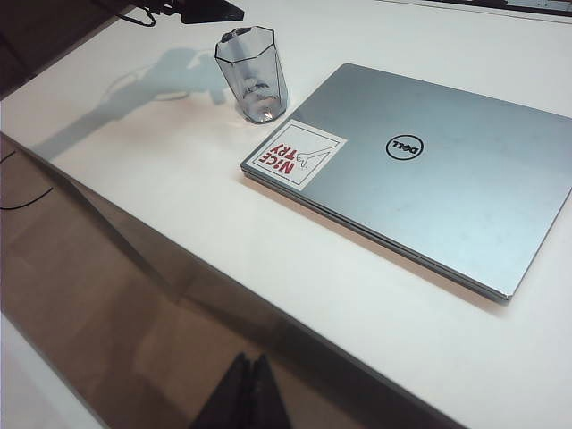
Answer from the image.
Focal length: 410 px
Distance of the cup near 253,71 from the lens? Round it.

About 50 centimeters.

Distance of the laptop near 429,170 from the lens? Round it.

About 43 centimeters.

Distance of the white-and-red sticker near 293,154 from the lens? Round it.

About 49 centimeters.

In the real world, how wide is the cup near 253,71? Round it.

About 7 centimeters.

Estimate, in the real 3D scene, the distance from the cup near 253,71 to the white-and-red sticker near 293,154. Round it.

About 11 centimeters.

